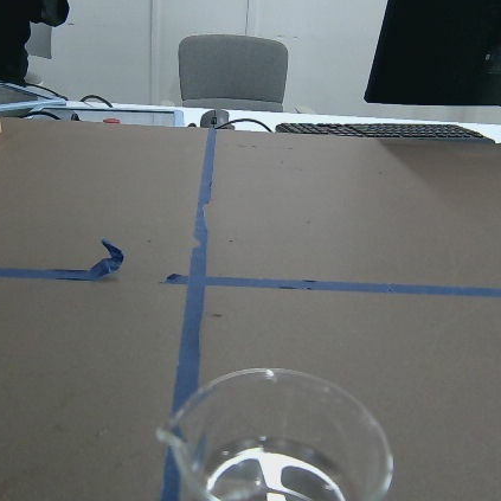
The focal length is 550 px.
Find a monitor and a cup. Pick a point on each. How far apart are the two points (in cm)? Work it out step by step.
Monitor: at (498, 15), depth ≈ 74.9 cm
Cup: at (263, 435), depth ≈ 20.8 cm
Offset across the image ≈ 49.8 cm
Depth offset = 74.9 − 20.8 = 54.1 cm
Straight-line distance = √(offset across the image² + depth offset²) = √(49.8² + 54.1²) = 73.5 cm
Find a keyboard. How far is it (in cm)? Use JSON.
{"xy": [373, 128], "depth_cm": 117.6}
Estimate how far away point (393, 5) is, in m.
0.696
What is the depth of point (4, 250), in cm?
34.1
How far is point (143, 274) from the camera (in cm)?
32.5
